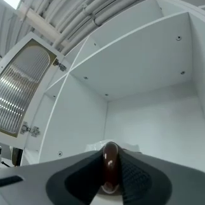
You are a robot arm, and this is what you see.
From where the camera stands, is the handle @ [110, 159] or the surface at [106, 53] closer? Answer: handle @ [110, 159]
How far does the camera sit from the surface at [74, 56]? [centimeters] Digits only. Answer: 63.8
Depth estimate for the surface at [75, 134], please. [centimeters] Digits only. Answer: 30.9
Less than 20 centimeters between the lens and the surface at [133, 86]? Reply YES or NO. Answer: NO
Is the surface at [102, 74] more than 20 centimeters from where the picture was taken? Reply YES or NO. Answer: YES
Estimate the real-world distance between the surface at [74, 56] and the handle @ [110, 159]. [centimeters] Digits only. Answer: 70.3
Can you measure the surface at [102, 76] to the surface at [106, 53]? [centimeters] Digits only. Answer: 9.6
